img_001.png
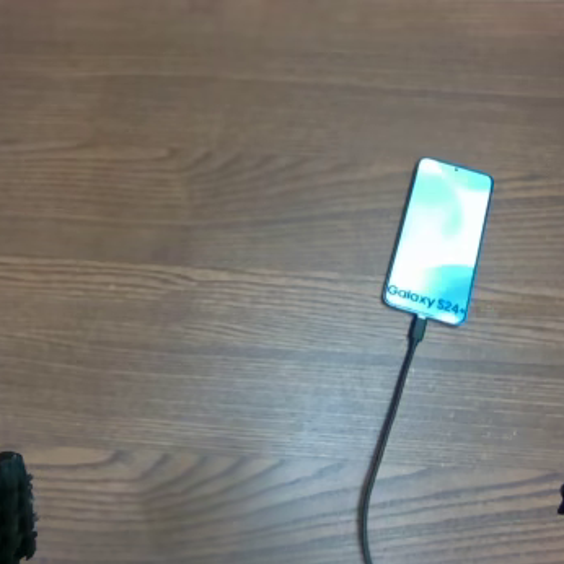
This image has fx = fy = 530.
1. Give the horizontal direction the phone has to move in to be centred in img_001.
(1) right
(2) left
2
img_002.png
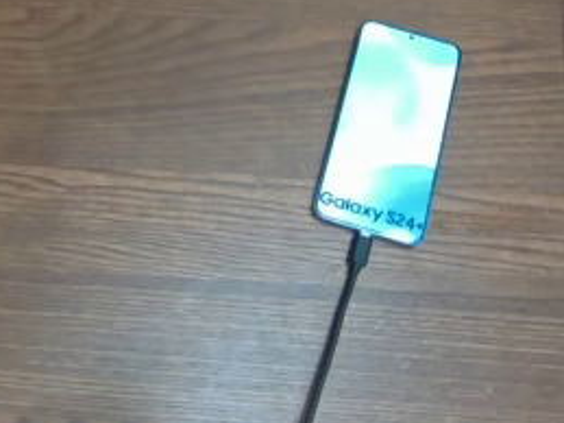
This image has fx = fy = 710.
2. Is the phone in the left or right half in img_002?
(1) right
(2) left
1
